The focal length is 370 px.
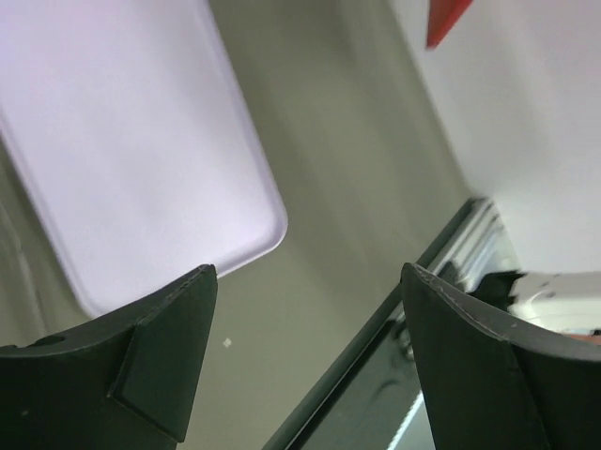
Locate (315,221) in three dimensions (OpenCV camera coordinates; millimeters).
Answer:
(12, -5, 470)

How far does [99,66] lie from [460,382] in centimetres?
37.6

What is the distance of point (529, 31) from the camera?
577 mm

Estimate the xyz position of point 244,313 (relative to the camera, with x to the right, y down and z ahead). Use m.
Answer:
(-0.065, 0.095, 0.394)

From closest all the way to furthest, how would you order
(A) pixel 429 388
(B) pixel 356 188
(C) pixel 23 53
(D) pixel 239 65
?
(A) pixel 429 388 → (C) pixel 23 53 → (D) pixel 239 65 → (B) pixel 356 188

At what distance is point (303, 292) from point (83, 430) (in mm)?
385

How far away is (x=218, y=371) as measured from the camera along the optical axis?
14.54 inches

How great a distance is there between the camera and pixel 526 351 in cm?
6.4

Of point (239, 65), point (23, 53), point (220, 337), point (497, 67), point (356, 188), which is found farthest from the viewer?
point (497, 67)

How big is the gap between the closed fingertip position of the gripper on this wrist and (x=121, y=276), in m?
0.238

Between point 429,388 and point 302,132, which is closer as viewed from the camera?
point 429,388

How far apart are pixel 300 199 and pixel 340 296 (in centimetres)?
14.0

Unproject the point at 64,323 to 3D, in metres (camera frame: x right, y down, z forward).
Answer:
(-0.194, 0.079, 0.293)

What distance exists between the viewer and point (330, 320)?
46.9cm

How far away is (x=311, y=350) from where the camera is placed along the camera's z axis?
17.53 inches

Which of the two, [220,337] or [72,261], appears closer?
[72,261]

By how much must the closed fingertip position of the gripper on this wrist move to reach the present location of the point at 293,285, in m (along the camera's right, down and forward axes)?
(-0.015, 0.052, 0.290)

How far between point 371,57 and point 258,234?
1.194 feet

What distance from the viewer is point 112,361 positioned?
7.1 cm

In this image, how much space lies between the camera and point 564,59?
567 millimetres

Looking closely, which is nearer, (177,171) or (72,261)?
(72,261)

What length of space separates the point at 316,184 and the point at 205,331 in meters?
0.363

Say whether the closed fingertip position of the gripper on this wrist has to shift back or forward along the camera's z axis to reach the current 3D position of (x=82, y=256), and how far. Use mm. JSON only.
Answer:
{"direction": "forward", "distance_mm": 155}

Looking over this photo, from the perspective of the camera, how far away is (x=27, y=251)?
11.15 inches

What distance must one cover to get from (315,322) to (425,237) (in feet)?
0.899

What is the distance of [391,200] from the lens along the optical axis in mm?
573

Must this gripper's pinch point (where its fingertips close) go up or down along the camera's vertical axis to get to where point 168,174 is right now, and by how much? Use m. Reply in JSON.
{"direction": "up", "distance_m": 0.069}
